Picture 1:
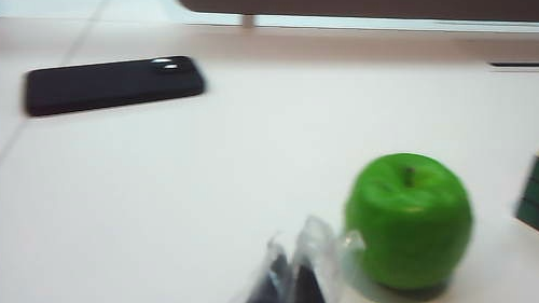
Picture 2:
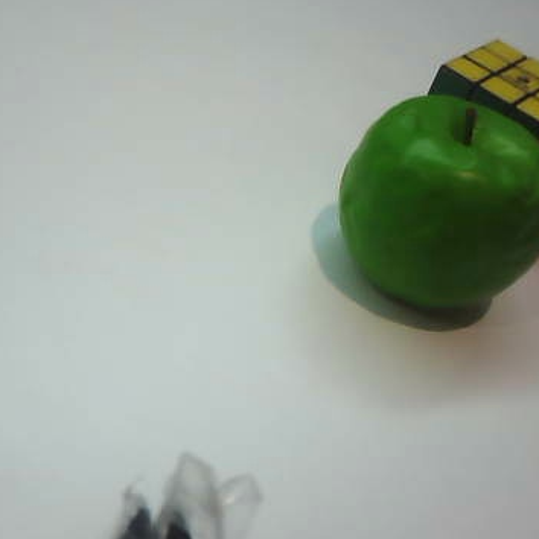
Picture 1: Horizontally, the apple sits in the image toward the right.
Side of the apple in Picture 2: right.
